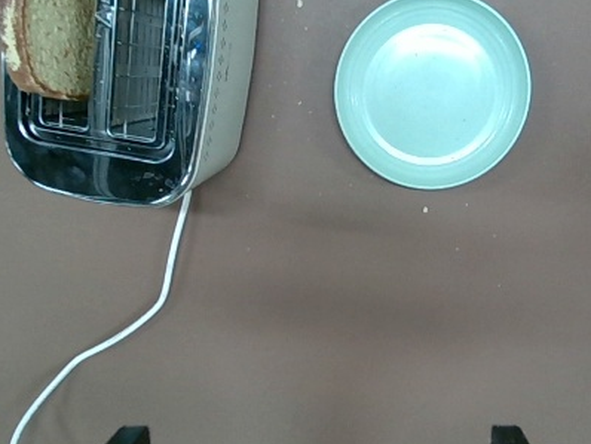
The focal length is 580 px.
Report the point-to-point distance between the spot at pixel (370, 150) and the spot at pixel (513, 216).
[A] 575 mm
[B] 317 mm
[C] 175 mm
Answer: C
Estimate the camera's range to the spot at pixel (513, 216).
[A] 611 mm
[B] 407 mm
Answer: A
what depth is the spot at pixel (233, 115) at
[A] 181 mm
[B] 560 mm
[C] 319 mm
Answer: B
